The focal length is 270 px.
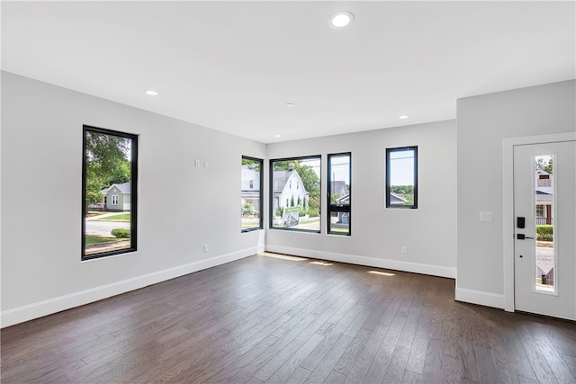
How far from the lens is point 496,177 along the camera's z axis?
332 cm

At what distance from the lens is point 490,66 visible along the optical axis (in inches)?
104

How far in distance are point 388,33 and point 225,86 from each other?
184 centimetres

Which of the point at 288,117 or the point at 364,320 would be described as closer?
the point at 364,320

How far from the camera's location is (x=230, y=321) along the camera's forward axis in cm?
292

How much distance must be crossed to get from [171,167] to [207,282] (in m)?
1.94

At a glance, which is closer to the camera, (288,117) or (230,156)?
(288,117)

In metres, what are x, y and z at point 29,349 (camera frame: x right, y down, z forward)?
(-2.30, 1.40, 2.38)

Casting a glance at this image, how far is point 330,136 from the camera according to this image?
224 inches

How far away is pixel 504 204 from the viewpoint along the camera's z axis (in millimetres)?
3270

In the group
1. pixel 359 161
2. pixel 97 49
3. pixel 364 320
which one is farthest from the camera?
pixel 359 161

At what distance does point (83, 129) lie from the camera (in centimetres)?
339

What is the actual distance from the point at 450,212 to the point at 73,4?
205 inches

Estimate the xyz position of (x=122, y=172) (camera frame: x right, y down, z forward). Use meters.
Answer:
(-2.38, -0.29, 3.86)

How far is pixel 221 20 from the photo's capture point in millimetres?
1946

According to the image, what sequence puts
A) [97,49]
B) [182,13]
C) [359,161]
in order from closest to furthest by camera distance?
1. [182,13]
2. [97,49]
3. [359,161]

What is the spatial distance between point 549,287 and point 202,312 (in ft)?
13.1

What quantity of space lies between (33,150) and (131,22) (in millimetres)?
2056

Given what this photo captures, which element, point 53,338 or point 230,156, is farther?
point 230,156

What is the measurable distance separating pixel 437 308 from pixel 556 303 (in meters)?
1.22

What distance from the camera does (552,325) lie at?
2.85m

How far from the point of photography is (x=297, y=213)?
247 inches

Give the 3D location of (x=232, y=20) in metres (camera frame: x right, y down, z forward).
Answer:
(-0.40, -1.25, 1.94)
